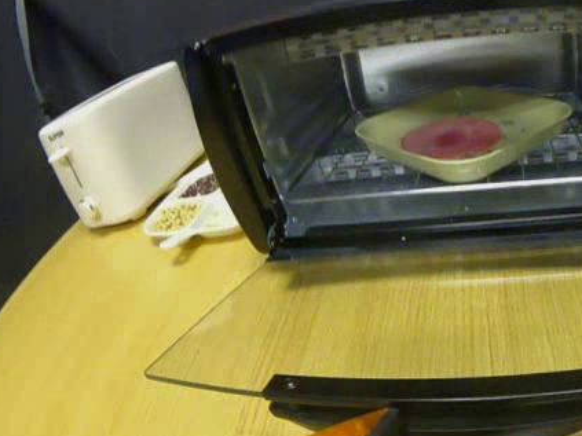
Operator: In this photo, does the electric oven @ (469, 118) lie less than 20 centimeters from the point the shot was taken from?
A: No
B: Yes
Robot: A
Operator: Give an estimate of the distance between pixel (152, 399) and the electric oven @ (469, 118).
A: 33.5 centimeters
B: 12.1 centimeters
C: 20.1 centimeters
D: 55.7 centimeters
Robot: A
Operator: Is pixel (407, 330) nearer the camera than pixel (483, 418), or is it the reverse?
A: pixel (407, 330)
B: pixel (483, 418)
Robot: B
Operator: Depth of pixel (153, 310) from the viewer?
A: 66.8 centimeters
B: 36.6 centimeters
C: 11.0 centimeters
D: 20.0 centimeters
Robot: B
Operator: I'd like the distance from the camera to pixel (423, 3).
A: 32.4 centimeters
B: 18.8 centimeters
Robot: B
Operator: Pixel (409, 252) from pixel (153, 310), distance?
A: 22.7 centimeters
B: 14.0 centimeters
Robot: A
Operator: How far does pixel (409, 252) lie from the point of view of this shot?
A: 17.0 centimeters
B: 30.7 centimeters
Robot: B
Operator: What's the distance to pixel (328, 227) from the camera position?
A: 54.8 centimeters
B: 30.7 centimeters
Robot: B
